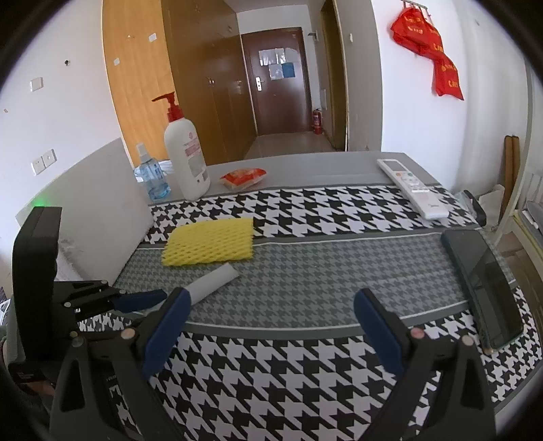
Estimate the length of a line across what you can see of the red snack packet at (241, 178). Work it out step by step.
Real size ≈ 8.1 cm
Opposite edges: (223, 184), (266, 172)
Size in the image = sqrt((266 - 223)^2 + (184 - 172)^2) = 45 px
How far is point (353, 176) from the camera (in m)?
0.342
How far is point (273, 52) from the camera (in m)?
2.518
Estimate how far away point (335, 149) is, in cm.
255.1
